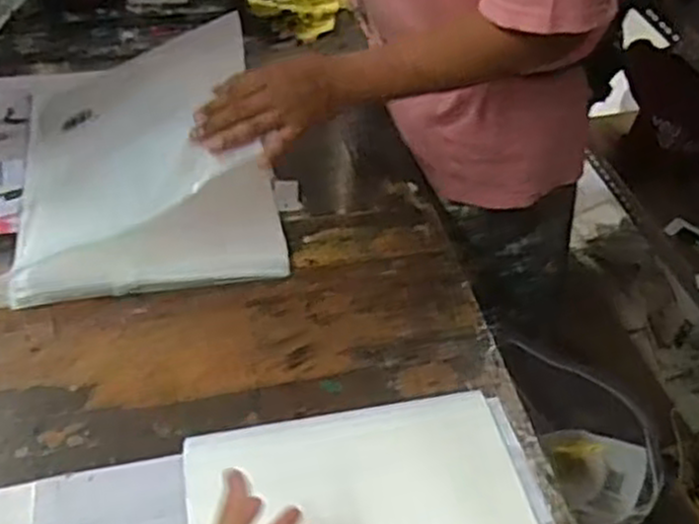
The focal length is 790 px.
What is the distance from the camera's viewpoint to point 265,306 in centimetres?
87.2

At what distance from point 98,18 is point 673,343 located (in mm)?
1333

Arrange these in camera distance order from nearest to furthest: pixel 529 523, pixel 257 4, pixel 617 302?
pixel 529 523
pixel 257 4
pixel 617 302

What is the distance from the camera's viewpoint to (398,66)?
0.84m

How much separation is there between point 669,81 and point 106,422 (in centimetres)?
125.3

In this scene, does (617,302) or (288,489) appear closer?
(288,489)

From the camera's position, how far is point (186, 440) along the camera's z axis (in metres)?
0.74

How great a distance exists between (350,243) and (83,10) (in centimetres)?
60.8

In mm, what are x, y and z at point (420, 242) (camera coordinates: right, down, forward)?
(87, -24, 971)

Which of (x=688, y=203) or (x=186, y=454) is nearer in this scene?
(x=186, y=454)

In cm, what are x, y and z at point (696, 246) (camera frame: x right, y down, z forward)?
(66.5, -3.0, 149.2)

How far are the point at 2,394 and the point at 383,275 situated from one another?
1.396 ft

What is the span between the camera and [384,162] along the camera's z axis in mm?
1100

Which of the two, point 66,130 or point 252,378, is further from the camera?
point 66,130

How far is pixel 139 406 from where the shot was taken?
759 millimetres

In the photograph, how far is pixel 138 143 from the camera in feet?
3.24

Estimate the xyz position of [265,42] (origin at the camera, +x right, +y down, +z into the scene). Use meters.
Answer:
(-0.128, -0.333, 1.226)

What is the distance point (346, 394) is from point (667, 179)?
3.545ft

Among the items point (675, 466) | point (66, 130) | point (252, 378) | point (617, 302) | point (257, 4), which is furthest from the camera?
point (617, 302)

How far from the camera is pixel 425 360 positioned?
82.6 cm

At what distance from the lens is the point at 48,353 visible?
0.81 metres

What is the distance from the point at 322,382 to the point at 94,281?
28.2cm

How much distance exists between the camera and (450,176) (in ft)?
3.38
